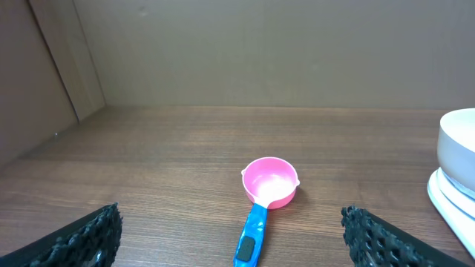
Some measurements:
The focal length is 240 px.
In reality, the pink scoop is 7.2 cm wide.
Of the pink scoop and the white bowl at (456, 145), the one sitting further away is the pink scoop.
